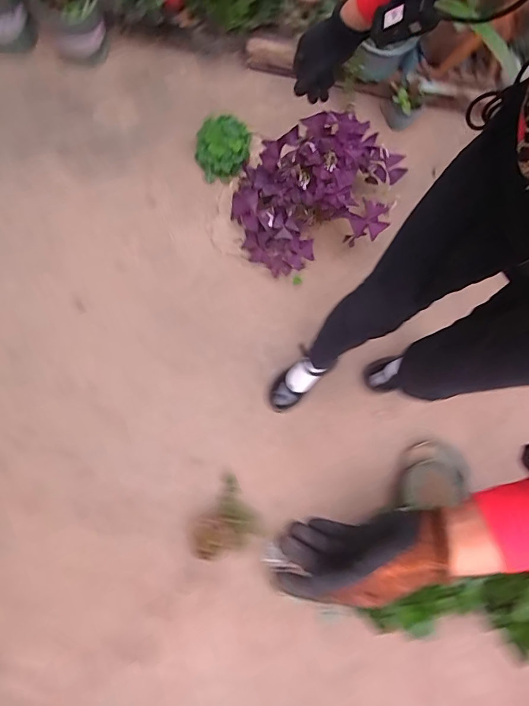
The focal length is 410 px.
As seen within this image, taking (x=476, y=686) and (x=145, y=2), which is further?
(x=145, y=2)

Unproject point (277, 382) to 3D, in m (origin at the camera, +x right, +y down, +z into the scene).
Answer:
(0.037, 0.087, 1.206)

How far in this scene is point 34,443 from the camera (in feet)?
3.559

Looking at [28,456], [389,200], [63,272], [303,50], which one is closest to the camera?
[303,50]

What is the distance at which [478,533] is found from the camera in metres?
0.359

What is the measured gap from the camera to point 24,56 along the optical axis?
4.512ft

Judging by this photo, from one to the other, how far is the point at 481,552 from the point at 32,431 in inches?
42.43

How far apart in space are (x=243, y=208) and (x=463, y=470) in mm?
995

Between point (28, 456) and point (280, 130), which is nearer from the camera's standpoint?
point (28, 456)

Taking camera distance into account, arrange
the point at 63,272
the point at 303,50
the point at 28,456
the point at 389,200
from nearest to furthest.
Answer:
the point at 303,50
the point at 28,456
the point at 63,272
the point at 389,200

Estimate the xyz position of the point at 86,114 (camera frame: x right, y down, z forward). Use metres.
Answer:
(-0.568, -0.761, 1.318)

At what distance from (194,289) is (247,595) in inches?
34.79

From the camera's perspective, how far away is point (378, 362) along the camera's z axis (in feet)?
4.066

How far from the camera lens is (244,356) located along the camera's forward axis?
126.3cm

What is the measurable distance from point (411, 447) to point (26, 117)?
157.1 centimetres

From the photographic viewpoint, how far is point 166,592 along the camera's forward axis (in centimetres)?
108.7

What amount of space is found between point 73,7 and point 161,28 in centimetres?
28.1

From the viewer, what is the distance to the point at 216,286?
4.289 ft

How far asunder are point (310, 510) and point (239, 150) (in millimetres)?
1103

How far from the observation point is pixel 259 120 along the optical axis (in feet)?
4.502

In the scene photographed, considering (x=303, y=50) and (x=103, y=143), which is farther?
(x=103, y=143)

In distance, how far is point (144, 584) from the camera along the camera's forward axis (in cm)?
108.5

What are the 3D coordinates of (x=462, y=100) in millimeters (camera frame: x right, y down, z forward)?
(679, -863, 1415)
